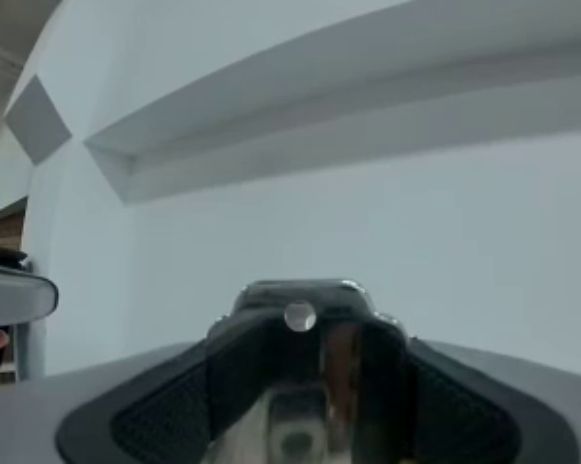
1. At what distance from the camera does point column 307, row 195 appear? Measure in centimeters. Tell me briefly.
Point column 307, row 195 lies at roughly 52.0 cm from the camera.
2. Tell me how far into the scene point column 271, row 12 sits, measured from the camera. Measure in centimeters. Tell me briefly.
Seen from the camera, point column 271, row 12 lies at a depth of 40.4 cm.
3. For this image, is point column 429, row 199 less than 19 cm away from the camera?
nope
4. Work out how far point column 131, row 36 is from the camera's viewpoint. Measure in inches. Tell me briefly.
Point column 131, row 36 sits 26.8 in from the camera.
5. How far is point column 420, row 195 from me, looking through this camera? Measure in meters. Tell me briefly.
Measured from the camera, point column 420, row 195 is 0.422 m away.
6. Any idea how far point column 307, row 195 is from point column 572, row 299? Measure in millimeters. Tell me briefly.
A string stretched from point column 307, row 195 to point column 572, row 299 would measure 442 mm.
